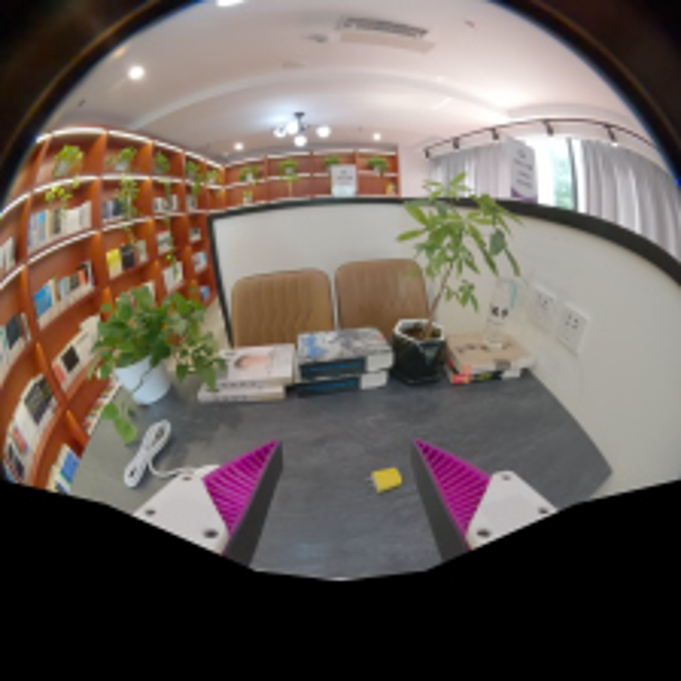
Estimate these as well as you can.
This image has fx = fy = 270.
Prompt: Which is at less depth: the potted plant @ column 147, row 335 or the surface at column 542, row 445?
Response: surface at column 542, row 445

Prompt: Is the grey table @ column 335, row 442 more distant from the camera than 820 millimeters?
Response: No

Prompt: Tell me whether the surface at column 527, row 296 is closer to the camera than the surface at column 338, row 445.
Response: No

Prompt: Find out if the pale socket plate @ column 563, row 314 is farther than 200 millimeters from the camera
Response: Yes

